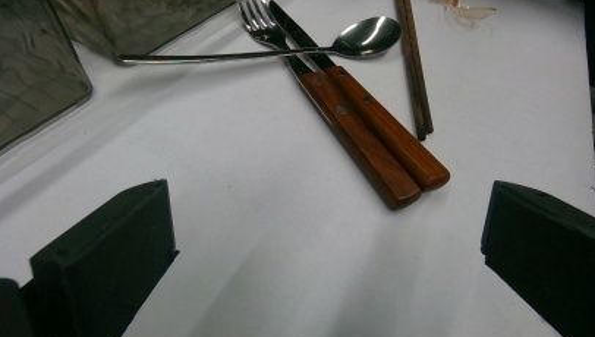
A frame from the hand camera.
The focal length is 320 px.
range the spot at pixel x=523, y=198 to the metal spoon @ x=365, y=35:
18cm
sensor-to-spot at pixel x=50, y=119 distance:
16cm
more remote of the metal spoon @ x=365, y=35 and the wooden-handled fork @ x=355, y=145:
The metal spoon
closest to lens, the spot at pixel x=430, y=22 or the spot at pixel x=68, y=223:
The spot at pixel x=68, y=223
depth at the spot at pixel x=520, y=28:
28cm
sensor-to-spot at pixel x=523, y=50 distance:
26cm
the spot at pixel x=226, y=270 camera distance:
13cm
